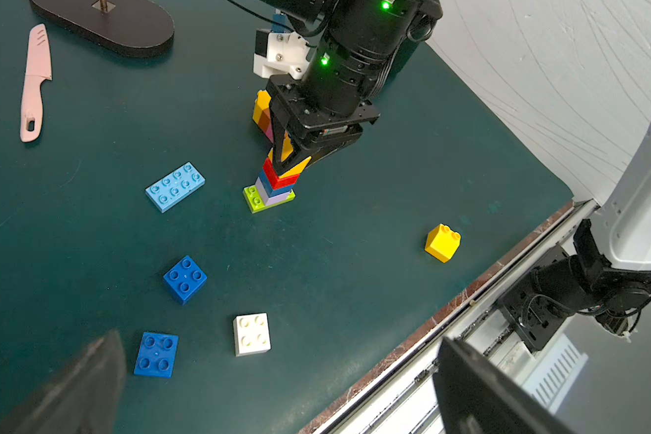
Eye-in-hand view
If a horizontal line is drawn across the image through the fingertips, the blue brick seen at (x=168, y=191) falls above it.
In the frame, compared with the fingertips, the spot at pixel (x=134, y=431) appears lower.
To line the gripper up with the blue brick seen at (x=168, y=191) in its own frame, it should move 13.1cm left and 10.8cm down.
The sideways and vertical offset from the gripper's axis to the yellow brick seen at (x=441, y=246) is 21.9cm right and 19.9cm down.
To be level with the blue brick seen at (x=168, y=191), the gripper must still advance 27.7cm.
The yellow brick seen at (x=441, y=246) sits 41.7cm from the gripper's fingertips.
